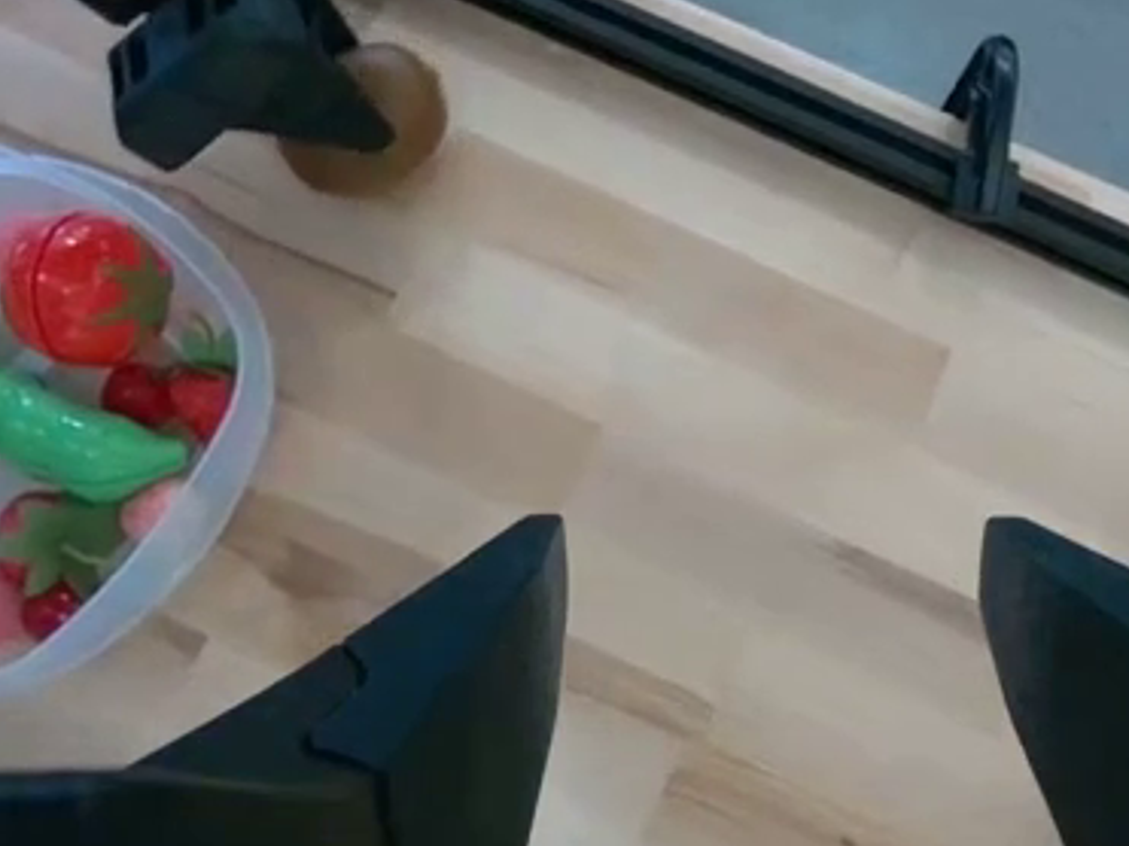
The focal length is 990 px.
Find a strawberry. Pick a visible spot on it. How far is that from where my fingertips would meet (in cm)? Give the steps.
Where the fingertips would meet: pixel (804, 562), depth ~ 10.9 cm
Strawberry: pixel (83, 287), depth ~ 33.1 cm
Forward = object depth - fingertip depth = 33.1 - 10.9 = 22.2 cm
Right of the fingertips ~ -22.1 cm
Down from the fingertips ~ -5.4 cm
Total distance = sqrt(forward**2 + right**2 + down**2) = sqrt(22.2**2 + (-22.1)**2 + (-5.4)**2) = 31.8 cm
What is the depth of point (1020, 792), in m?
0.356
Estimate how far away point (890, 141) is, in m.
0.397
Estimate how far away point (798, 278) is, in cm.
39.8
